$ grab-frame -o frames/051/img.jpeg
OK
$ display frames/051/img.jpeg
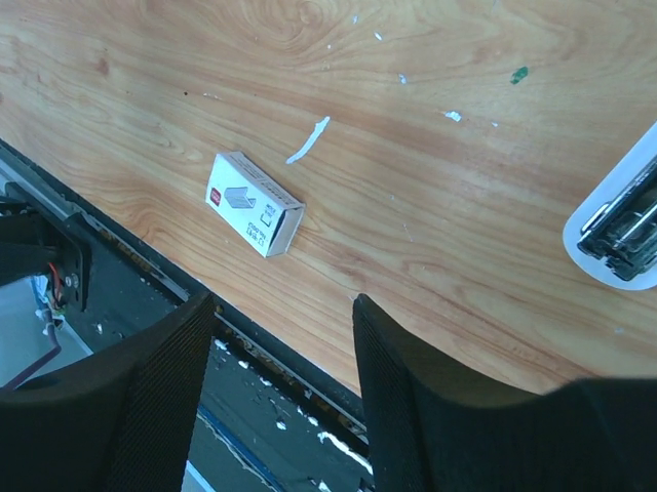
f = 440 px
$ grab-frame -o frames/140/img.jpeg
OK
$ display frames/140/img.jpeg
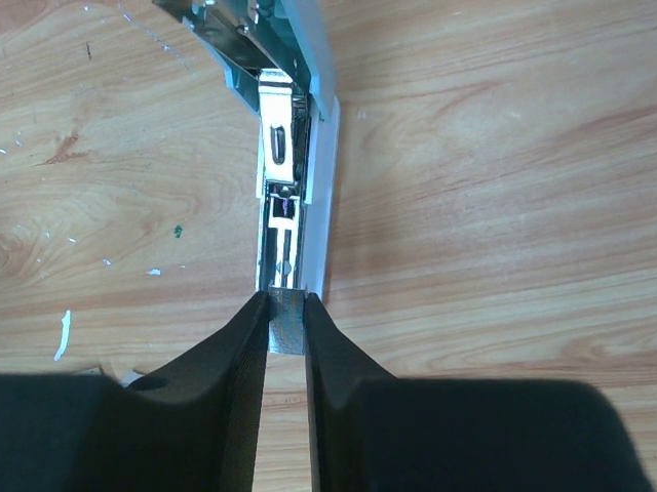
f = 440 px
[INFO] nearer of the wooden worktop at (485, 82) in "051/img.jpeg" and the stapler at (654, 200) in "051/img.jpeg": stapler
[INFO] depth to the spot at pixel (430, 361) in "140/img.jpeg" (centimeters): 19.8
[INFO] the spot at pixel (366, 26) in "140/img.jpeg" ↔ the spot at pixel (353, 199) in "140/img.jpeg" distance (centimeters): 6.6
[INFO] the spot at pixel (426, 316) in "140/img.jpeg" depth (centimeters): 19.3
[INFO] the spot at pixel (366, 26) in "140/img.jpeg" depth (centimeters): 16.8
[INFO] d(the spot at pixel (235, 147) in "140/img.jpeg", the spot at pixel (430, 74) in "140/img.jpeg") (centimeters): 8.4
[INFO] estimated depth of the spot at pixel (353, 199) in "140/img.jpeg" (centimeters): 18.5
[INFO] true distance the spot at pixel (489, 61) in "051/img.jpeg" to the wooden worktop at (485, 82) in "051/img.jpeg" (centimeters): 0.7
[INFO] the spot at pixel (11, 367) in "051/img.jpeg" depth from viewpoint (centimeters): 62.1
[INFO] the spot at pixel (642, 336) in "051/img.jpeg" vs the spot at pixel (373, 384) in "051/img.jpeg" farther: spot at pixel (642, 336) in "051/img.jpeg"
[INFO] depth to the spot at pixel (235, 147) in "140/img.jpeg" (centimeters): 18.7
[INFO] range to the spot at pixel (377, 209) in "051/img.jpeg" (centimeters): 19.4
